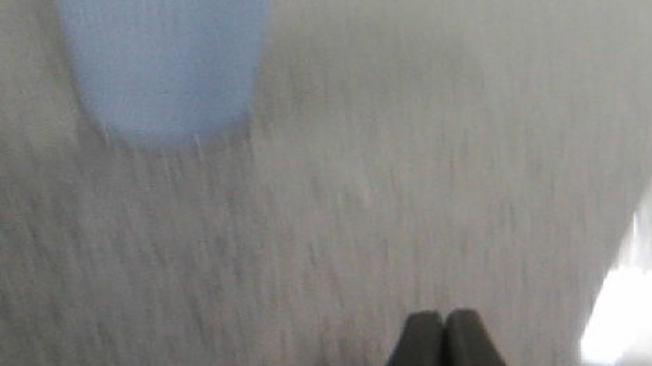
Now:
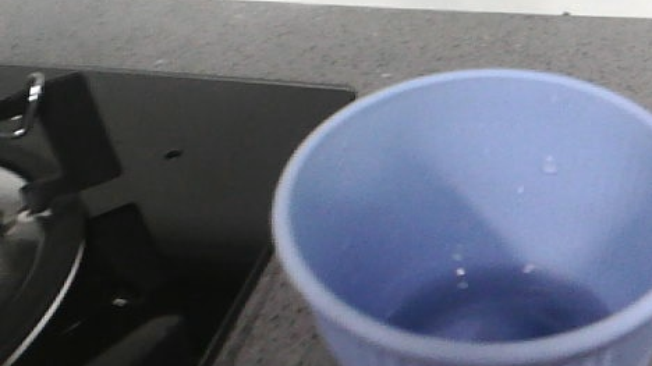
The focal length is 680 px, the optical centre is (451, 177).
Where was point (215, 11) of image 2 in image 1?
out of view
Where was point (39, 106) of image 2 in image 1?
out of view
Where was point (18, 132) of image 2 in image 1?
out of view
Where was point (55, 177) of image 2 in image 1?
out of view
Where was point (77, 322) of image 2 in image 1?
out of view
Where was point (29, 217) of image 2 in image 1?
out of view
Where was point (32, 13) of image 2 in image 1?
out of view
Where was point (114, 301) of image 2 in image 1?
out of view
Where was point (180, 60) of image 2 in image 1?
out of view
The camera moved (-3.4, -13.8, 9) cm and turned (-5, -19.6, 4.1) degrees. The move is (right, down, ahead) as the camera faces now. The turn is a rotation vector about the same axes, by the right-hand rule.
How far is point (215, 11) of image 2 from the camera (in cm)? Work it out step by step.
Match in image 1: out of view, so can't triangulate
Depth ≈ 43.6 cm
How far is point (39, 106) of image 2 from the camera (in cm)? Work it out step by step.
Match in image 1: out of view, so can't triangulate
Depth ≈ 25.3 cm
